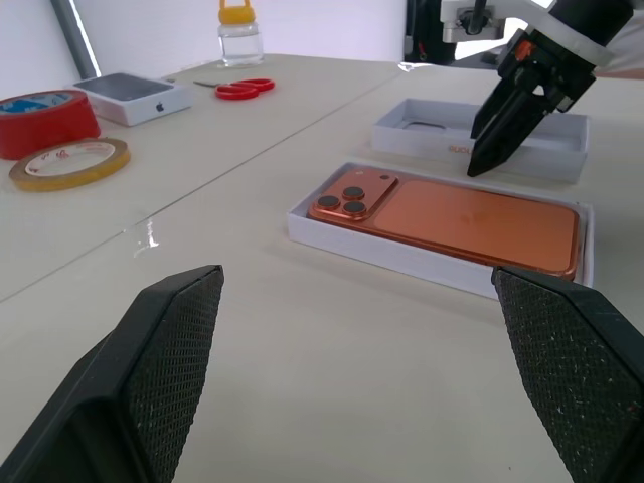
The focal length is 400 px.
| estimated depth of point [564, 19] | 252 millimetres. |
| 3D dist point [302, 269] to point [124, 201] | 184 millimetres. |
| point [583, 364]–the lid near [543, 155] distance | 302 millimetres. |
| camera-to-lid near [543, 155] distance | 321 millimetres. |
